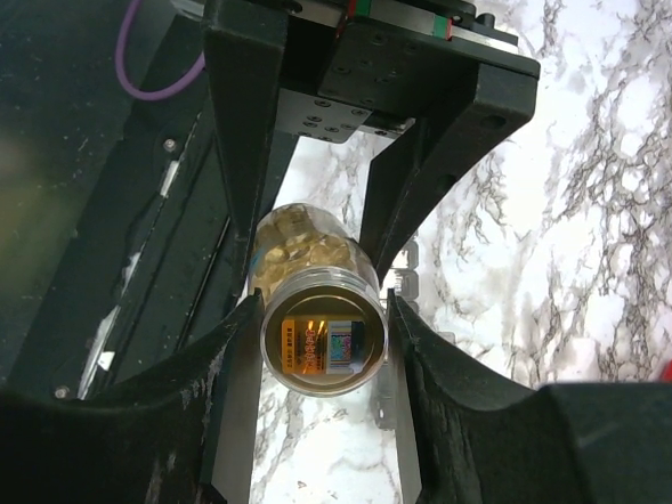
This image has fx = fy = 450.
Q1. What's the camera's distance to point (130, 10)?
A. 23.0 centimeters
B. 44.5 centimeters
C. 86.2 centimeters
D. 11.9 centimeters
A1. B.

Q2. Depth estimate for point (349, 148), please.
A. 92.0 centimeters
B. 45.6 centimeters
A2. B.

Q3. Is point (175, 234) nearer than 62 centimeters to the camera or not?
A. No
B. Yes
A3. B.

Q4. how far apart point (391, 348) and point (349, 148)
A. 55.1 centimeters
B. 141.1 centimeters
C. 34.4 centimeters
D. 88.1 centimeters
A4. C.

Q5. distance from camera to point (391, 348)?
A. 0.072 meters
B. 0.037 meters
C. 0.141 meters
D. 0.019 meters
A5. C.

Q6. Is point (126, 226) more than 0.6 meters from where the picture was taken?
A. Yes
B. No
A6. B.

